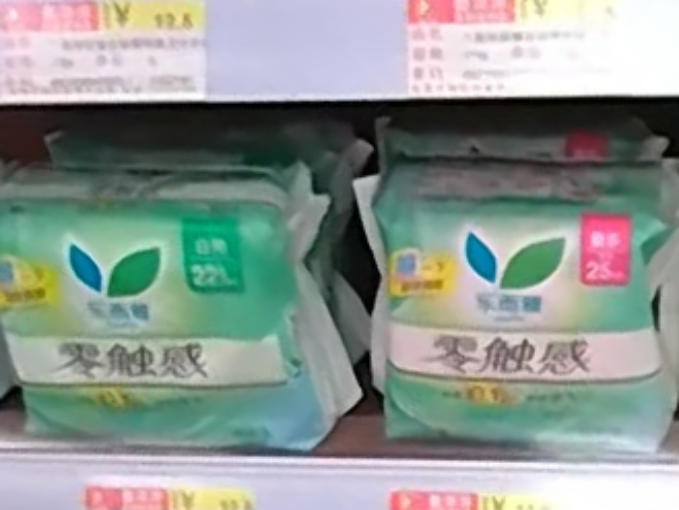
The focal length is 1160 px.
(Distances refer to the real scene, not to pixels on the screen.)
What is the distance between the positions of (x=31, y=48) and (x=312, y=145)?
12.8cm

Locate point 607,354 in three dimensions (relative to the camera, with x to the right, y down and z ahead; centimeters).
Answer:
(9.1, 3.4, 38.7)

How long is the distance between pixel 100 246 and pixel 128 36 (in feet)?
0.26

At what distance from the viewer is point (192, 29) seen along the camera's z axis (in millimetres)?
357

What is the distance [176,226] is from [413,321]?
0.285 feet

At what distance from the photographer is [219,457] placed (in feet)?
1.41

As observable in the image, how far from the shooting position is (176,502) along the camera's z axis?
1.424ft

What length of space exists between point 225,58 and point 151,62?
0.081 ft

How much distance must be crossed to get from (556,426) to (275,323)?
10.7cm

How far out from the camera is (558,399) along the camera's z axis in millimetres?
403

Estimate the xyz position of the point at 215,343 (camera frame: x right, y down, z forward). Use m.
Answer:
(-0.043, 0.031, 0.407)

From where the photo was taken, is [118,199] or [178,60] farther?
[118,199]

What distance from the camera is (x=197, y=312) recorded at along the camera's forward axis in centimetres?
40.2

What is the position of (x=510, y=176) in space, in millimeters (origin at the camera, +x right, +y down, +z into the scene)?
(60, -27, 402)

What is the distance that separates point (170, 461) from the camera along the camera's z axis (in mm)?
434

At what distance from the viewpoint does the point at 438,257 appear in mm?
381

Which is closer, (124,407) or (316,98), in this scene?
(316,98)

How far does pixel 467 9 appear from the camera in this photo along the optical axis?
33.8 centimetres

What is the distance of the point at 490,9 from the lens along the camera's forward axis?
0.34 metres

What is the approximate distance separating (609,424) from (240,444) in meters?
0.14

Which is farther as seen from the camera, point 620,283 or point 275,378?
point 275,378
